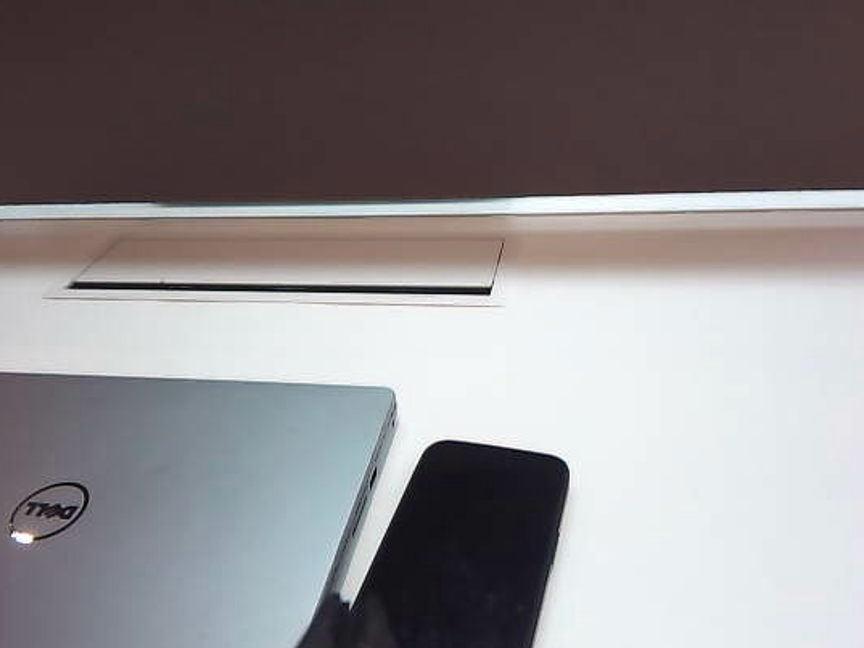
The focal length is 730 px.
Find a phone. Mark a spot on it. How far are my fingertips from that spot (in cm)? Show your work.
Where the fingertips would meet: at (356, 628), depth ~ 9.6 cm
Phone: at (459, 570), depth ~ 32.8 cm
Forward = object depth - fingertip depth = 32.8 - 9.6 = 23.2 cm
Right of the fingertips ~ 2.5 cm
Down from the fingertips ~ 6.4 cm
Distance = sqrt(forward**2 + right**2 + down**2) = sqrt(23.2**2 + 2.5**2 + 6.4**2) = 24.2 cm
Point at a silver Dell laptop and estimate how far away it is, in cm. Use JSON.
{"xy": [131, 545], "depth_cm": 35.8}
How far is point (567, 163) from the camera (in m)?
0.61
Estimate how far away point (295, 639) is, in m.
0.31
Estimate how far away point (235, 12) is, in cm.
58.2
